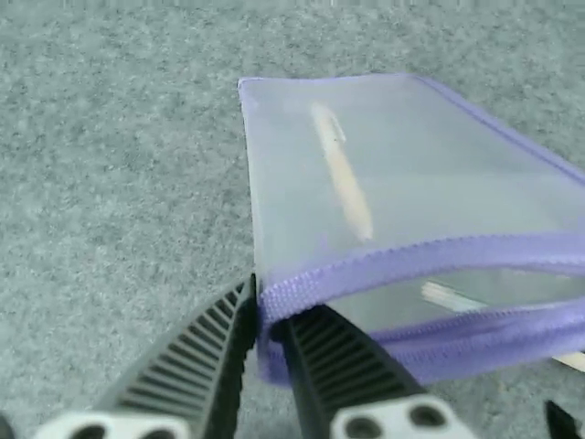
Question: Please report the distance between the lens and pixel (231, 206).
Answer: 28.1 centimetres.

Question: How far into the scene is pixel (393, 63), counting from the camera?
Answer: 30.0 centimetres.

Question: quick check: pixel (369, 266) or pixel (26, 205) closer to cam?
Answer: Pixel (369, 266).

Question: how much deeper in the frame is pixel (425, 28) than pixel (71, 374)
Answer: 4.2 centimetres.

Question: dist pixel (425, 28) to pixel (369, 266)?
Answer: 26.0 centimetres.

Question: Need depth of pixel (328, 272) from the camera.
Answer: 10.9 centimetres.

